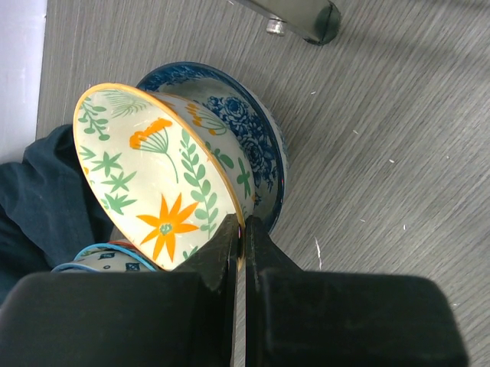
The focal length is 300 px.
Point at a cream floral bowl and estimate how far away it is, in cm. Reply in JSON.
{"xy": [165, 191], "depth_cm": 19.2}
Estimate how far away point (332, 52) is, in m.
0.176
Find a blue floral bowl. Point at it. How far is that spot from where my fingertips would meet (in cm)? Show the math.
Where the fingertips would meet: pixel (240, 219), depth ≈ 14.9 cm
Blue floral bowl: pixel (196, 82), depth ≈ 15.6 cm
Ahead = object depth - fingertip depth = 15.6 - 14.9 = 0.7 cm
Right of the fingertips ≈ -2.3 cm
Down from the fingertips ≈ -7.1 cm
Distance = sqrt(ahead^2 + right^2 + down^2) = sqrt(0.7^2 + (-2.3)^2 + (-7.1)^2) = 7.5 cm
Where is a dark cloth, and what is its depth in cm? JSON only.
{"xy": [53, 217], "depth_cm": 30.4}
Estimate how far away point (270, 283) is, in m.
0.037
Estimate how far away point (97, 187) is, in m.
0.184
